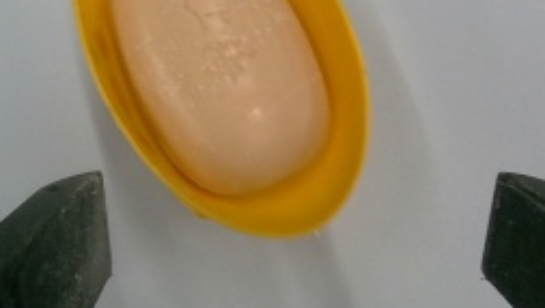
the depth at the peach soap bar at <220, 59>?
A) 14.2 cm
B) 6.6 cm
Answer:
A)
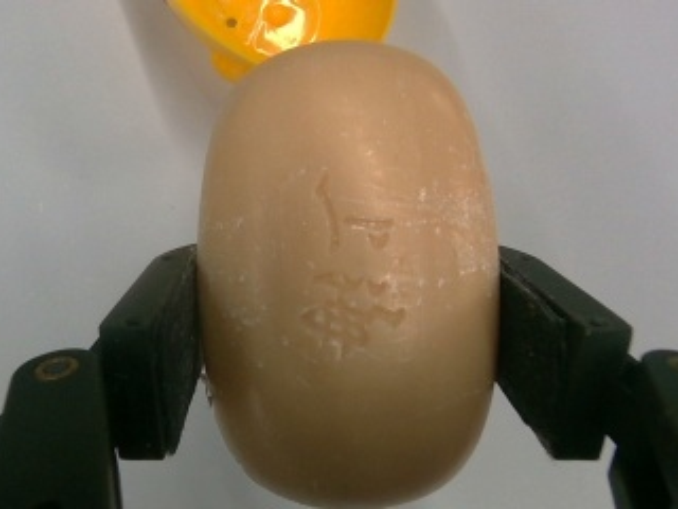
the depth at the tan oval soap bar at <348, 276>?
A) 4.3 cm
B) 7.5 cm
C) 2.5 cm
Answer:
B)
